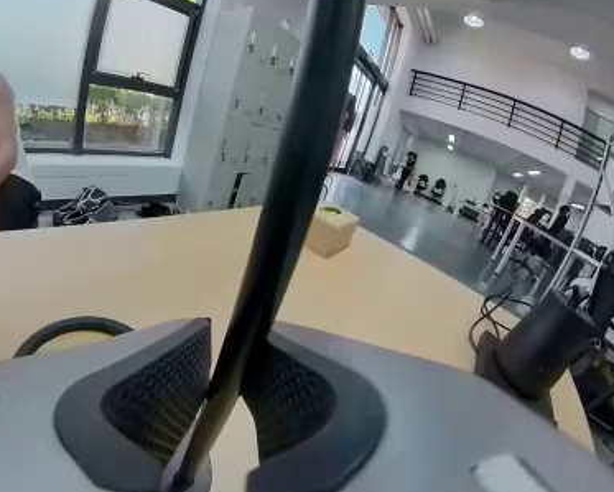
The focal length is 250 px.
Question: What depth would a depth sensor at the camera report for the tabletop near <124, 260>? Measure in metres. (Use "None" if it's out of view.)
Answer: 0.311 m

Question: Which object has the greater depth, pixel <216, 313> or pixel <91, 139>?
Answer: pixel <91, 139>

Question: Please determine how far apart pixel <236, 38> and pixel <191, 51> are. Measure in metres.
Answer: 0.597 m

